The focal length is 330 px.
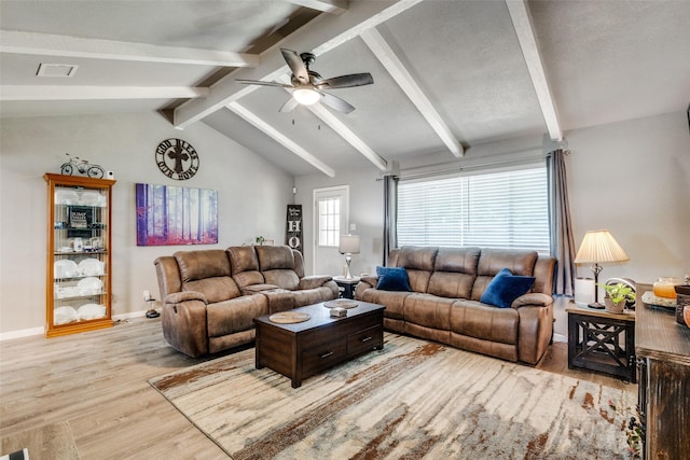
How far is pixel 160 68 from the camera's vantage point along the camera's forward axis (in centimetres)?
362

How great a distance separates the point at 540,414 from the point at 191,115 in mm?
5432

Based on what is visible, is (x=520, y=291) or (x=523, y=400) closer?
(x=523, y=400)

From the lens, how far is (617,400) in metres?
2.49

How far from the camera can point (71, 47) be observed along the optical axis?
2.66 meters

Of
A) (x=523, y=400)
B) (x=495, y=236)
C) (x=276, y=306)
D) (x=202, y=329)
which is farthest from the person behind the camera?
(x=495, y=236)

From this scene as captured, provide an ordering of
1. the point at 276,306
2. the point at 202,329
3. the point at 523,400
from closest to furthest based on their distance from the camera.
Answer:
the point at 523,400, the point at 202,329, the point at 276,306

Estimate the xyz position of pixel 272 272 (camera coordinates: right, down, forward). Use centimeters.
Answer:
(-102, 59, 464)

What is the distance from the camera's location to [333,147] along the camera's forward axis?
5660 millimetres

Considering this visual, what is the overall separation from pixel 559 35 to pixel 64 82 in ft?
15.8

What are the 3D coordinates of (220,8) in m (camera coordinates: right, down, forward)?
(-1.01, -1.80, 2.68)

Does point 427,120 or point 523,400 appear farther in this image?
point 427,120

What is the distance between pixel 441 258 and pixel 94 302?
472cm

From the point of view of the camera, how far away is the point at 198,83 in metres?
4.39

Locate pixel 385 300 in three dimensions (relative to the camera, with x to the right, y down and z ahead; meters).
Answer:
(0.51, 0.88, 4.14)

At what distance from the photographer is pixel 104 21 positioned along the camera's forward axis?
8.27 feet

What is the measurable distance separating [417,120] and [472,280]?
2195 millimetres

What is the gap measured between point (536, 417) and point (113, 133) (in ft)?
19.5

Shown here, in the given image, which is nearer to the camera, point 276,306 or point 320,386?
point 320,386

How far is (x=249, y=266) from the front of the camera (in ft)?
14.6

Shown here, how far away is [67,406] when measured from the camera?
2.44 meters

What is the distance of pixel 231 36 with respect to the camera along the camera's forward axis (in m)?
3.20

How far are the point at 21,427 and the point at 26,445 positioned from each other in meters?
0.29
